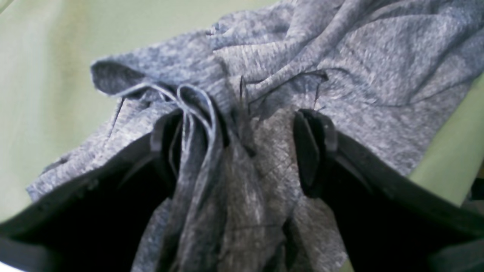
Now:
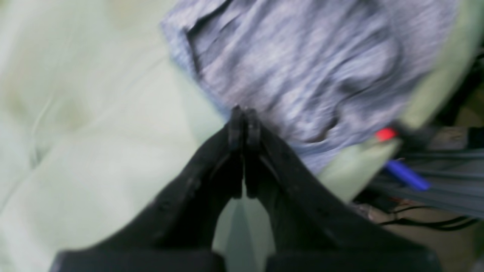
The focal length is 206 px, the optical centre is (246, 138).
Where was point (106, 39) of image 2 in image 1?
[36, 152]
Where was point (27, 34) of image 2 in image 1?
out of view
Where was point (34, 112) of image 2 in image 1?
out of view
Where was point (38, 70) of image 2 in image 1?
out of view
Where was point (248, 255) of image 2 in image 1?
out of view
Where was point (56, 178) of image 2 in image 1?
out of view
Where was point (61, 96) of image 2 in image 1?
out of view
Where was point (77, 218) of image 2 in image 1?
out of view
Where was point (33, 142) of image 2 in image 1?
out of view
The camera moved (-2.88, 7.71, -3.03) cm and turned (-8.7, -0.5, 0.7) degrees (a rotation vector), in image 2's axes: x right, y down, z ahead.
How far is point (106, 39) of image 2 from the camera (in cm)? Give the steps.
In image 1: (36, 152)
Lens distortion: small
Without the rotation = (36, 152) rotated by (8.7, 0.5, -0.7) degrees = (40, 123)
Parallax in y = 123 − 39 = 84 px
Pixels from centre = 123 − 138 = -15 px
Depth = (focal length × move down − pixels from centre × move ahead) / parallax = (206 × 7.71 − (-15) × (-3.03)) / 84 = (1588.26 − 45.45) / 84 = 1542.81 / 84 = 18.4 cm
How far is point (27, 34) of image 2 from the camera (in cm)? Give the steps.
In image 1: out of view, so can't triangulate
Estimated depth ≈ 18.0 cm
